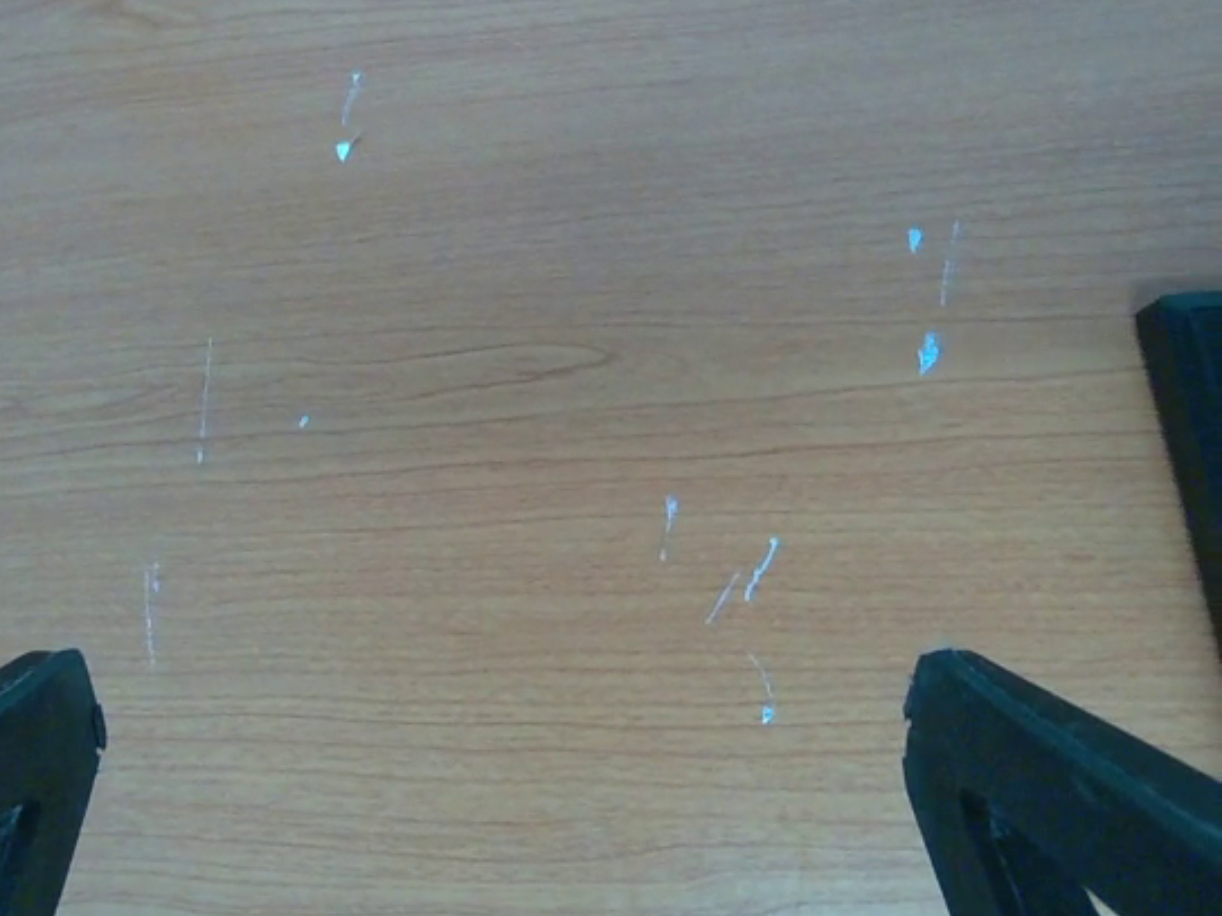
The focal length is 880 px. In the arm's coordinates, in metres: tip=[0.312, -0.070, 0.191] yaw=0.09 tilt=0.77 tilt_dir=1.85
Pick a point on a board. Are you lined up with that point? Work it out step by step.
Board: at (1193, 433)
Going straight down, the gripper lands at: (613, 691)
Gap right in the picture ≈ 0.162 m
Gap up in the picture ≈ 0.066 m
Picture right, in the arm's axes = (cos(yaw), sin(yaw)) = (cos(0.09), sin(0.09)) = (0.996, 0.090)
Picture up, in the arm's axes = (-sin(yaw), cos(yaw)) = (-0.090, 0.996)
Move = gap right × picture right + gap up × picture up = 0.162 × (0.996, 0.090) + 0.066 × (-0.090, 0.996) = (0.155, 0.080) m
Target = tip + move = (0.312, -0.070) + (0.155, 0.080) = (0.467, 0.010) m
Length of the move = √(0.155² + 0.080²) = 0.174 m
Lined up (within 0.02 m)? 0.174 ≥ 0.02, so no
